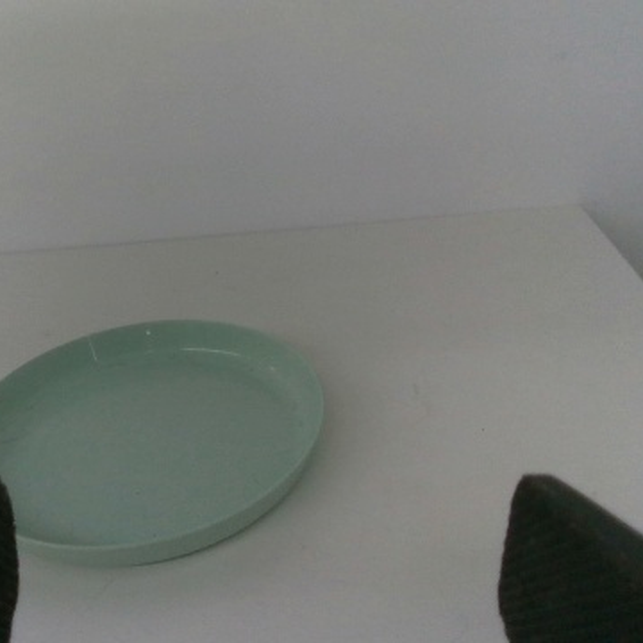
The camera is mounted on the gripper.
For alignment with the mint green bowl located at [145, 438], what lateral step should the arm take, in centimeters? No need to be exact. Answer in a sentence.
Relative to the jaws, the side-to-side position of the mint green bowl located at [145, 438] is 4 centimeters to the left.
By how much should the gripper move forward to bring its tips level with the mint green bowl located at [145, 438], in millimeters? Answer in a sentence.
In the pointing direction, the distance still to close between the jaws and the mint green bowl located at [145, 438] is 264 millimeters.
